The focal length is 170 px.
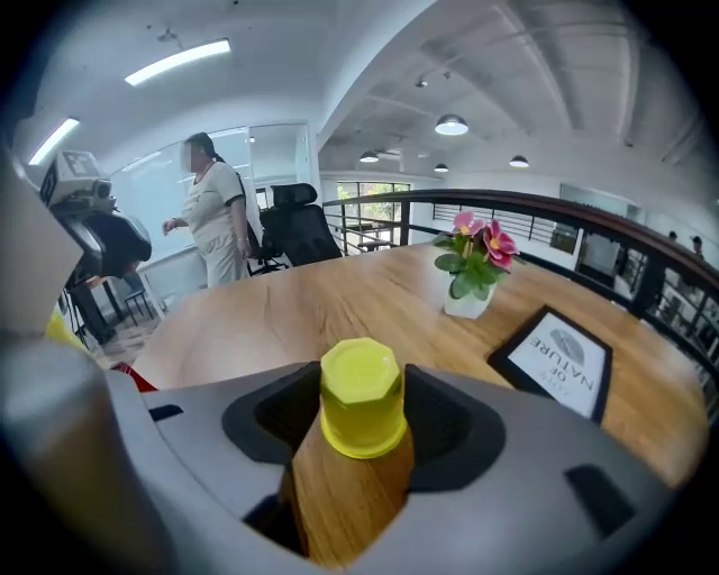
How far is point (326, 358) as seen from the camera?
10.0 centimetres

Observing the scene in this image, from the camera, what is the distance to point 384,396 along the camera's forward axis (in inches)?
3.18

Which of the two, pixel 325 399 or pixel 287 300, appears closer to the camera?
pixel 325 399

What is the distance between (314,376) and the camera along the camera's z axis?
84mm

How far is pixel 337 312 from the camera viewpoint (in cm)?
26.5

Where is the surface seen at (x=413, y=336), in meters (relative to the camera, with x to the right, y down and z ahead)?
(0.067, 0.068, 0.212)

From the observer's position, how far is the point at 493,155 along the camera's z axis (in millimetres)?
3365

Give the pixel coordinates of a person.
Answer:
[212, 213]

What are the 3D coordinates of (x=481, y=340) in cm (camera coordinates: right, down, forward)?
(15.5, 7.4, 19.1)

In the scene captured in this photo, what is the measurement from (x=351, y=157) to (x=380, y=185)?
4.822 feet

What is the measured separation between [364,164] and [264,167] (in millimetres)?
3120

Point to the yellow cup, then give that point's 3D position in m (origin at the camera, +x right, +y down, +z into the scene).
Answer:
(361, 396), at (-0.001, 0.059, 0.079)

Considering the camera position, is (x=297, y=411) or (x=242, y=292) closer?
(x=297, y=411)

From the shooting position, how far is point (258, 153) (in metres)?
2.25

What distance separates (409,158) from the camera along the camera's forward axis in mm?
4540

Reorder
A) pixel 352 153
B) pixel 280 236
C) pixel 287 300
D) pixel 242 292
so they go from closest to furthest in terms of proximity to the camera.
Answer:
pixel 287 300, pixel 242 292, pixel 280 236, pixel 352 153

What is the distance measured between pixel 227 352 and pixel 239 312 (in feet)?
0.33

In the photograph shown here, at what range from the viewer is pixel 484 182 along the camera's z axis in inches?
159.03

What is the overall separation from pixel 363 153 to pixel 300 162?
2.66 metres
